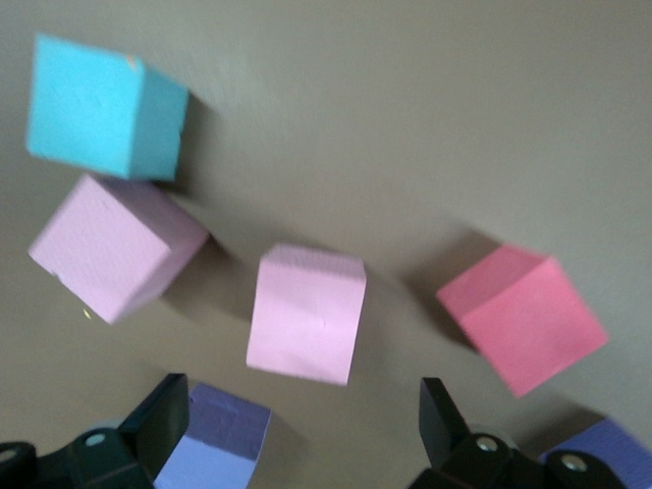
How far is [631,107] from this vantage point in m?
0.25

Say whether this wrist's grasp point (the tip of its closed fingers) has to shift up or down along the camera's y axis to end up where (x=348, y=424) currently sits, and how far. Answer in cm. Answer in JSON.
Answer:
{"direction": "down", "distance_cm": 7.0}

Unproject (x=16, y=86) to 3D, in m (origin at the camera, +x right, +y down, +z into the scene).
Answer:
(-0.213, -0.111, 0.268)

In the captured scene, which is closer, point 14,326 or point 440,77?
point 440,77

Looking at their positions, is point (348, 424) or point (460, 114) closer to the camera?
point (460, 114)

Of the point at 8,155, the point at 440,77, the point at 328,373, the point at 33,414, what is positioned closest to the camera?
the point at 328,373

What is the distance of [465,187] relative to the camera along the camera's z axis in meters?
0.27

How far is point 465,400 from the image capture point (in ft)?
0.95

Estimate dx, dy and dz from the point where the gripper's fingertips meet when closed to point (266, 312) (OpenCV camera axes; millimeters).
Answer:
(-25, -26, 59)

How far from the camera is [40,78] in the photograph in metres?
0.21

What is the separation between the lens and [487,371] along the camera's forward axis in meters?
0.28

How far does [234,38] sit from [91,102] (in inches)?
3.94

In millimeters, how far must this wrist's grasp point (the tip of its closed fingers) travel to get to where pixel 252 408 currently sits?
146

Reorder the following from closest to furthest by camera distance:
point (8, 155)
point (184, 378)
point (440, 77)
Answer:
point (184, 378) → point (440, 77) → point (8, 155)

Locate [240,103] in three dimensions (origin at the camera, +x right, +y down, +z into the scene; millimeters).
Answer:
(-59, -97, 263)

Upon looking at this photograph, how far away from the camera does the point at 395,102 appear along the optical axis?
259mm

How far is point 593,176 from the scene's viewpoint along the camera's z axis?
10.26 inches

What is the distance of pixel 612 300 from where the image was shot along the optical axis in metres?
0.27

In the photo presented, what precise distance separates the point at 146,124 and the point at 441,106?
0.599 feet

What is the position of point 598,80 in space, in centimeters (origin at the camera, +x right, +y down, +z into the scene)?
(17.3, -10.8, 25.1)

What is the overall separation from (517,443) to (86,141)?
35.1cm

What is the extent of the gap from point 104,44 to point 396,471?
369 millimetres

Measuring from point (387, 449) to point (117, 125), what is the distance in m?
0.28

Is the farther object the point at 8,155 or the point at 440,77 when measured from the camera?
the point at 8,155

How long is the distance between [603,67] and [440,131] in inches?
4.29

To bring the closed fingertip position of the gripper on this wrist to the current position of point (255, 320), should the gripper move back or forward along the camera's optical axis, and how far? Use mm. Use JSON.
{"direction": "forward", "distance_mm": 60}

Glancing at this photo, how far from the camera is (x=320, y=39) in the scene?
254mm
